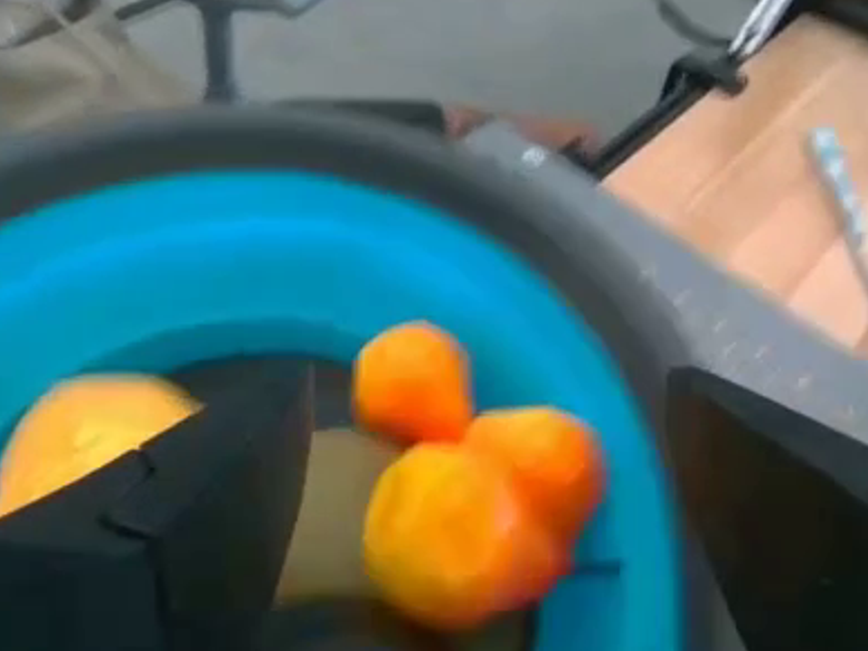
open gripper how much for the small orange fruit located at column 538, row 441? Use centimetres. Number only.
1.9
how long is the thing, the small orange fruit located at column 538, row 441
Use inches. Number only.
1.1
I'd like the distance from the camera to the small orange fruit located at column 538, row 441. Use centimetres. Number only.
15.2
